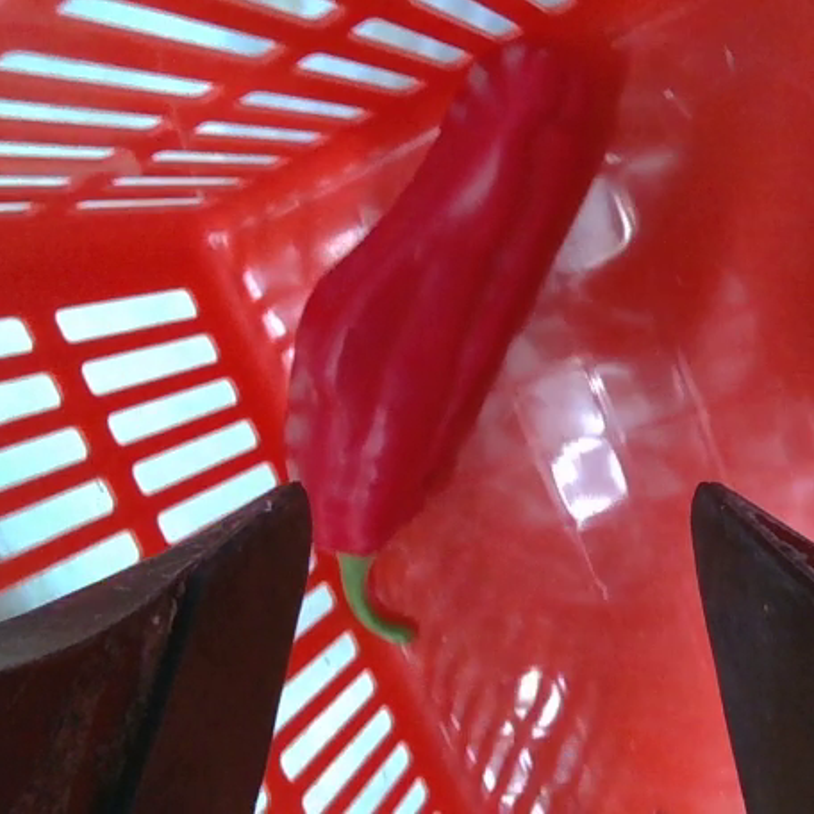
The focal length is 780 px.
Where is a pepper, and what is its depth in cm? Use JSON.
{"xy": [418, 306], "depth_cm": 18.6}
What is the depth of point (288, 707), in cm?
22.4
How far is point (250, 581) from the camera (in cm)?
11.3
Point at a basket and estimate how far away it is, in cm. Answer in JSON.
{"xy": [93, 143], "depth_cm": 15.6}
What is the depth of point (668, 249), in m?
0.190
